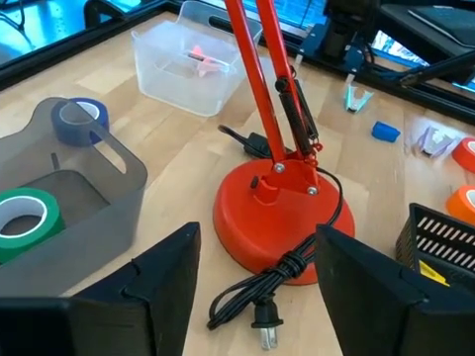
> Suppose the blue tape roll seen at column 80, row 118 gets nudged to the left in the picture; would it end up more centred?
no
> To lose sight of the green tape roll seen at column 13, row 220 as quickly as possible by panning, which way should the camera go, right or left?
right
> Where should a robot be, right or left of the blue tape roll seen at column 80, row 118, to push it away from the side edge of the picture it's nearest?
left
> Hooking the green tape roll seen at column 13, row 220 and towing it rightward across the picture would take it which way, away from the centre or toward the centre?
toward the centre
